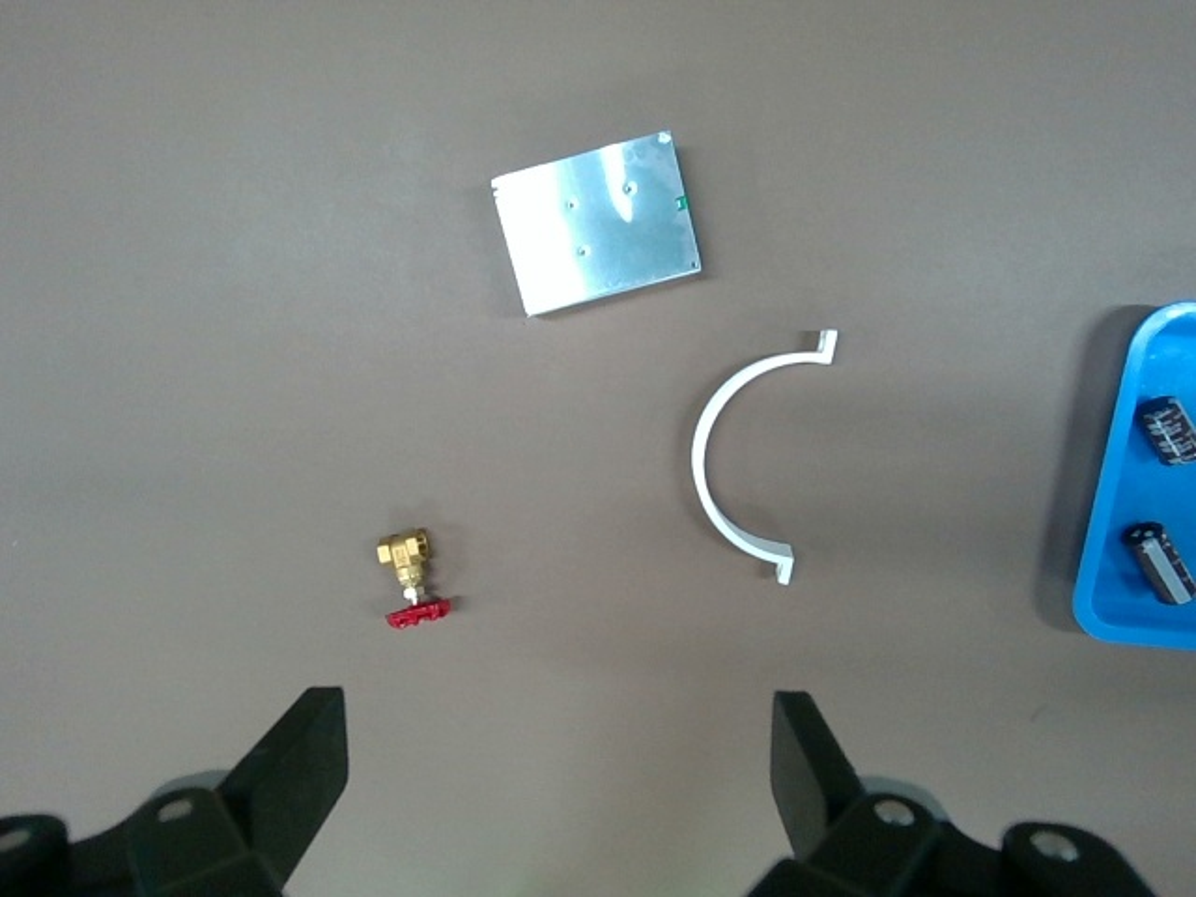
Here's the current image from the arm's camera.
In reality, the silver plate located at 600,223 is 13.2cm wide.
